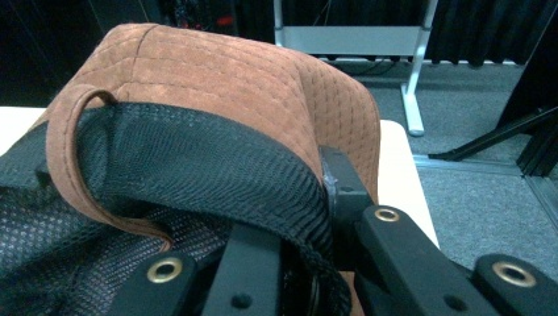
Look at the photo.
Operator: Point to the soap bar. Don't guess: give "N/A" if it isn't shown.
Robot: N/A
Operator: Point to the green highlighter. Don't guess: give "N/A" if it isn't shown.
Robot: N/A
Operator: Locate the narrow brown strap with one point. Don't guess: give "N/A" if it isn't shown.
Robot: 71,163
